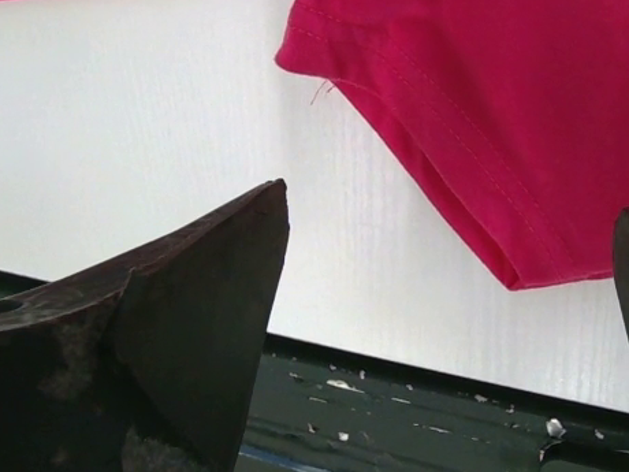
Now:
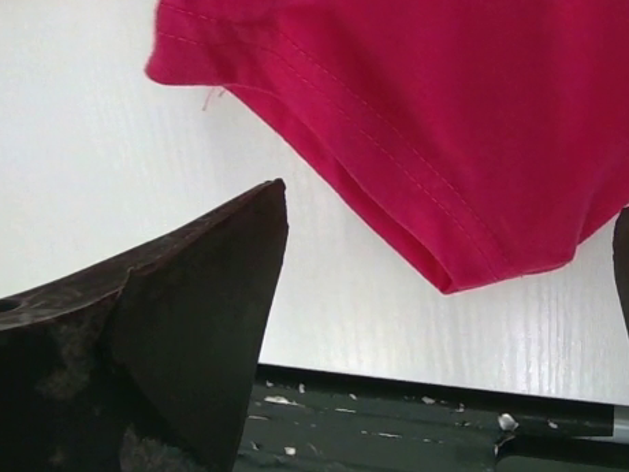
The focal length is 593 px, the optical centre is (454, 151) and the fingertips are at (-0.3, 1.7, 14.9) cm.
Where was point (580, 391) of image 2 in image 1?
out of view
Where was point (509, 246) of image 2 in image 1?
[575, 249]
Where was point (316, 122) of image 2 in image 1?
[410, 121]
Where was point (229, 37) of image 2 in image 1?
[347, 37]
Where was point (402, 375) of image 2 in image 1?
[457, 370]
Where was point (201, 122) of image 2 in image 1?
[309, 114]
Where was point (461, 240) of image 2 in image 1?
[531, 240]
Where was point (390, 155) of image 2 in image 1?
[474, 155]
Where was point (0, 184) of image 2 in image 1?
[126, 158]
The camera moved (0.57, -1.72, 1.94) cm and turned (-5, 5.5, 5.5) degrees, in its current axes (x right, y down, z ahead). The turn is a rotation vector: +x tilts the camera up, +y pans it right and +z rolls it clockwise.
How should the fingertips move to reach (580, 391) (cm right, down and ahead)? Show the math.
In image 1: out of view, so can't triangulate
Depth by eye ≈ 20.8 cm
Right of the camera = (x − centre x) × depth ÷ focal length = (580 − 454) × 20.8 ÷ 593 = 4.4 cm
Down from the camera = (y − centre y) × depth ÷ focal length = (391 − 151) × 20.8 ÷ 593 = 8.4 cm
Offset = (right, down, depth) − fingertips = (4.4, 8.4, 20.8) − (-0.3, 1.7, 14.9) = (4.7, 6.7, 5.9) cm
Is that point where the fingertips would close? no
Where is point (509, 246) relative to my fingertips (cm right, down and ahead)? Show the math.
In image 1: (575, 249)
Lens distortion: small
Corrected for the turn = (575, 249) rotated by (5, -5.5, -5.5) degrees = (522, 186)
Disparity in y = 186 − 246 = -60 px
Pixels from centre = 186 − 151 = 35 px
Depth = (focal length × move down − pixels from centre × move ahead) ÷ disparity = (593 × (-1.72) − 35 × 1.94) ÷ (-60) = (-1019.96 − 67.9) ÷ (-60) = -1087.86 ÷ (-60) = 18.1 cm
Right of the camera = (x − centre x) × depth ÷ focal length = (509 − 454) × 18.1 ÷ 593 = 1.7 cm
Down from the camera = (y − centre y) × depth ÷ focal length = (246 − 151) × 18.1 ÷ 593 = 2.9 cm
Offset = (right, down, depth) − fingertips = (1.7, 2.9, 18.1) − (-0.3, 1.7, 14.9) = (2.0, 1.2, 3.2) cm
Is that point where the fingertips would close? no
